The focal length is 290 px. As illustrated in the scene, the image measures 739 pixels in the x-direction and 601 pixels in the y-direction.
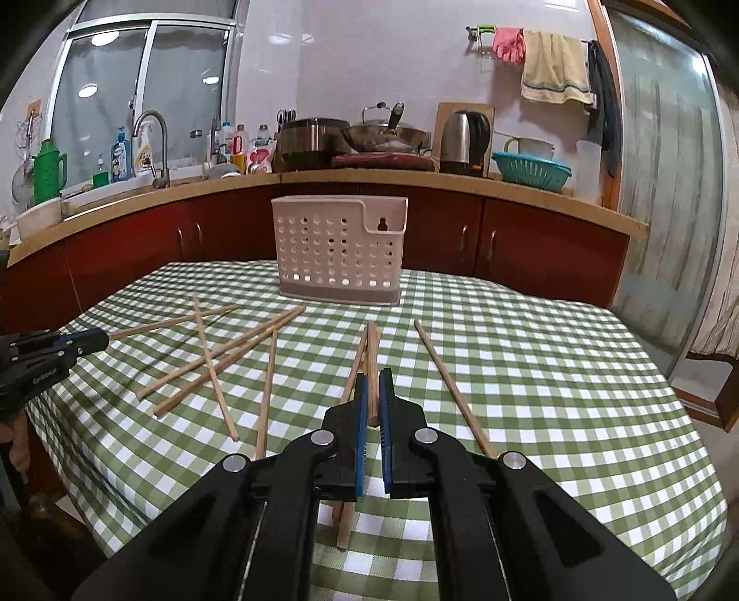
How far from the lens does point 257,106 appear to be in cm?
120.4

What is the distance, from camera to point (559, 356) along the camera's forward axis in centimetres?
29.7

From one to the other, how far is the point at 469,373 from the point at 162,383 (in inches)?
12.50

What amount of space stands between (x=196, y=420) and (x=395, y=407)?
0.199 meters

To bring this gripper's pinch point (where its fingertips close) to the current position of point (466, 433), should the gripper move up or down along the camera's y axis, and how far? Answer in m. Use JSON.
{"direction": "down", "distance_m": 0.061}

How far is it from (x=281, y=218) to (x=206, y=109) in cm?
150.7

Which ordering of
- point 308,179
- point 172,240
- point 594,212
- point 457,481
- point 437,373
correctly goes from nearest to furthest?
point 457,481 → point 437,373 → point 594,212 → point 172,240 → point 308,179

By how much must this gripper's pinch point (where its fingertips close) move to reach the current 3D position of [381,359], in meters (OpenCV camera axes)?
(0.009, 0.013, 0.164)

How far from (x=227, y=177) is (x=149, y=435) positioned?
3.127ft

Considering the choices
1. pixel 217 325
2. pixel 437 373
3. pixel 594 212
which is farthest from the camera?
pixel 594 212

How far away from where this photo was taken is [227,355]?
0.285 meters

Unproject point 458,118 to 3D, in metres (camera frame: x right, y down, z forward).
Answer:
(0.275, -0.611, 0.715)

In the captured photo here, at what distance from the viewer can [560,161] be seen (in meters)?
0.826

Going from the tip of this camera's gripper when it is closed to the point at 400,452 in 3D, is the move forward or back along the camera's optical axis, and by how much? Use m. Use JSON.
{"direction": "back", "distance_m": 0.052}

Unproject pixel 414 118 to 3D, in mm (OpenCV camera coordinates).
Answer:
(201, -904, 1095)

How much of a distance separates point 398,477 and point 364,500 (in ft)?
0.386

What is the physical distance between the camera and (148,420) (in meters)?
0.186

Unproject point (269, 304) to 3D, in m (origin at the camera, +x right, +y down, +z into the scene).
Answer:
(-0.151, -0.011, 0.397)

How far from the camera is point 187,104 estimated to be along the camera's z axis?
0.990 metres

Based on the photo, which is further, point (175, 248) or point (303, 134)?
point (303, 134)

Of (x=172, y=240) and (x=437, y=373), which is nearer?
(x=437, y=373)

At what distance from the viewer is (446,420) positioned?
8.59 inches

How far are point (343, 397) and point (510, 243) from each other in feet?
1.833

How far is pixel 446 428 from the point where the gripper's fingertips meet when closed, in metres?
0.115

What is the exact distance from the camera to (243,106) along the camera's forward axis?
1135 mm

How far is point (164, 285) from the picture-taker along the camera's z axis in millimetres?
464
